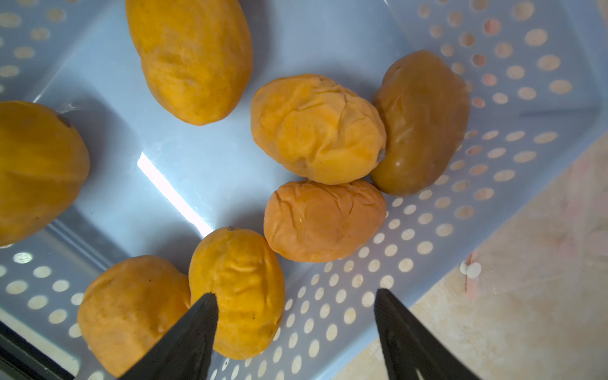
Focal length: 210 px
> Is the tool tip left of the potato at (243,279)?
no
> Is the tool tip left of the basket at (513,99)?
yes
> How far ahead, along the approach direction, is the potato at (243,279) from the gripper fingers?
Approximately 0.032 metres.
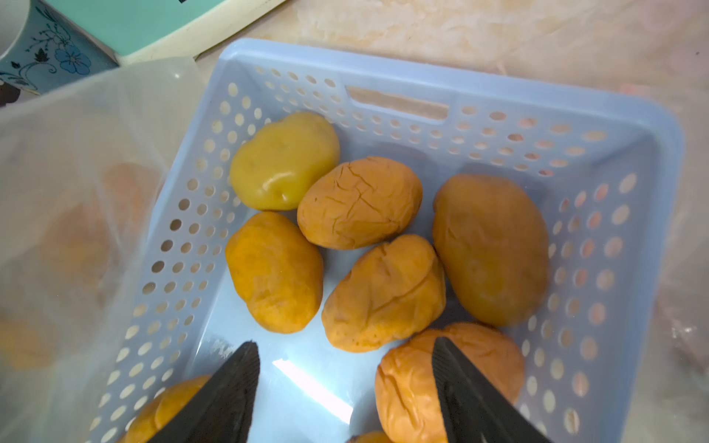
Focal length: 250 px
> How far ahead, along the approach direction, is the potatoes at (360,203) from the gripper fingers?
Approximately 0.082 metres.
